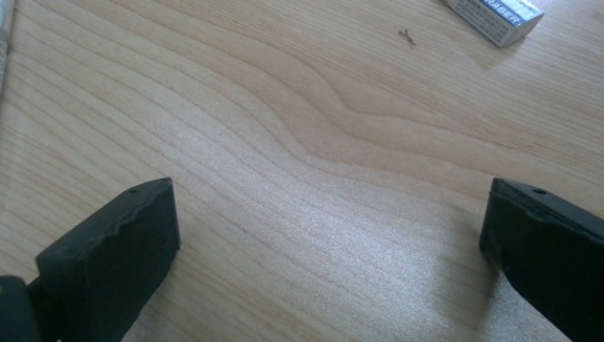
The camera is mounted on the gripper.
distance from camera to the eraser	13.1 centimeters.
